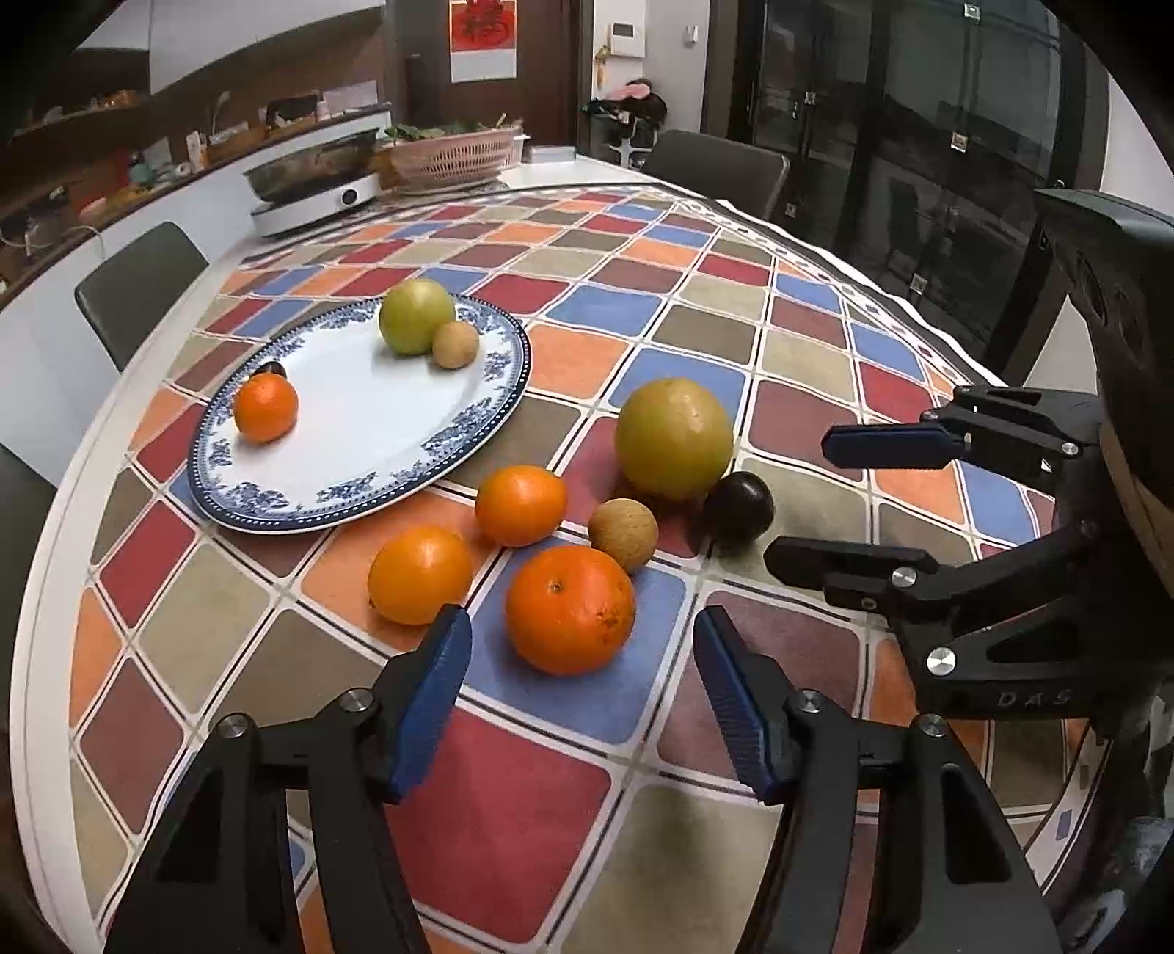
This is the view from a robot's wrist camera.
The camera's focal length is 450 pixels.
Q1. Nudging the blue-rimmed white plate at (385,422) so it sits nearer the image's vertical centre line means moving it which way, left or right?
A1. right

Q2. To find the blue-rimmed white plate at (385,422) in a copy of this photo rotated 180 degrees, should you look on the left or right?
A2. right

